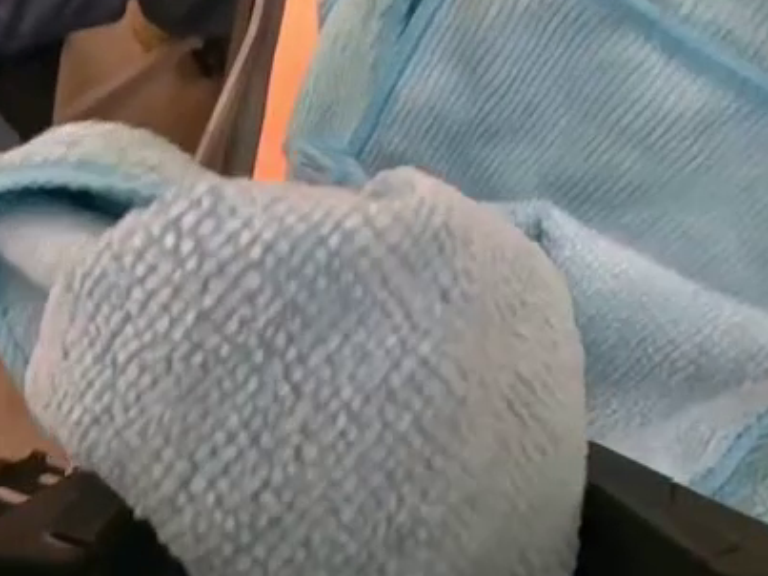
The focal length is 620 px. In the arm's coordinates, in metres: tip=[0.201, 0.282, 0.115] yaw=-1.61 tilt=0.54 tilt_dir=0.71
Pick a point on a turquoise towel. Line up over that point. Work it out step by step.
Turquoise towel: at (448, 538)
Where the gripper would land: (358, 420)
Offset right in the picture ≈ 0.020 m
Offset up in the picture ≈ -0.008 m
Picture right, in the arm's axes = (cos(yaw), sin(yaw)) = (cos(-1.61), sin(-1.61)) = (-0.039, -0.999)
Picture up, in the arm's axes = (-sin(yaw), cos(yaw)) = (0.999, -0.039)
Move = offset right × picture right + offset up × picture up = 0.020 × (-0.039, -0.999) + (-0.008) × (0.999, -0.039) = (-0.009, -0.020) m
New position = tip + move = (0.201, 0.282) + (-0.009, -0.020) = (0.192, 0.262) m
Distance to move = √((-0.009)² + (-0.020)²) = 0.022 m
Lined up before the move (within 0.02 m)? 0.022 ≥ 0.02, so no
